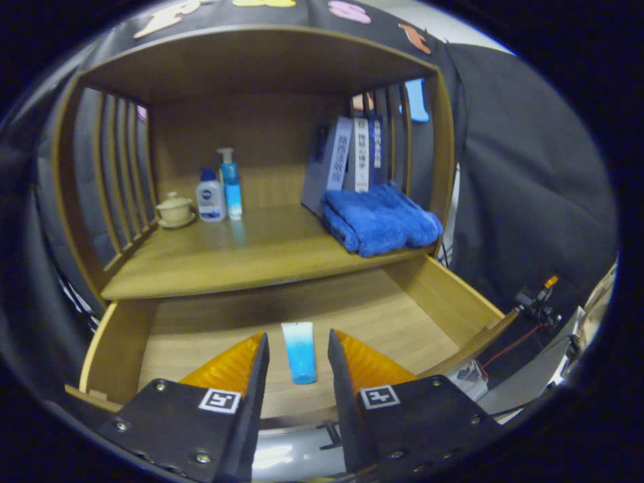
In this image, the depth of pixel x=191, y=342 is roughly 10.8 in.
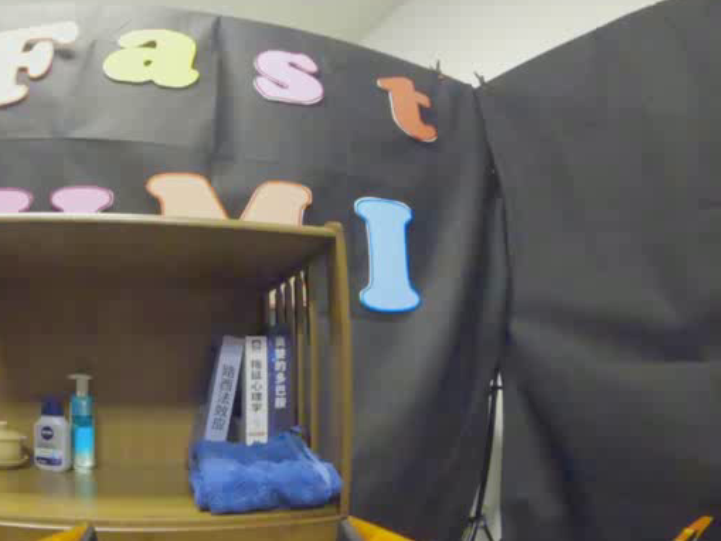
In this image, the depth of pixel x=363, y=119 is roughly 49.9 in.
